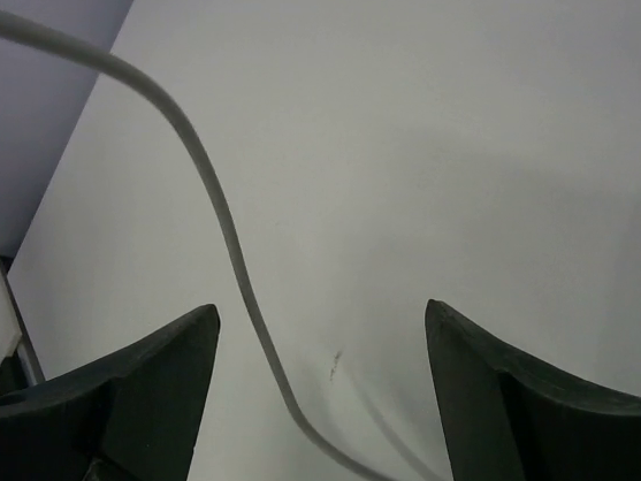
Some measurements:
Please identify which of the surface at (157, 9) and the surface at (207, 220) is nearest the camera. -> The surface at (207, 220).
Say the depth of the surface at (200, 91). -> Roughly 34.7 centimeters.
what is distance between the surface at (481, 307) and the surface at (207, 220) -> Roughly 18.8 centimeters.
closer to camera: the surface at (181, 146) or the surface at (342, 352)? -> The surface at (342, 352).
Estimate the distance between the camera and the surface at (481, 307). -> Roughly 16.7 centimeters.
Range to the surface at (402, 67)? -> Roughly 22.6 centimeters.
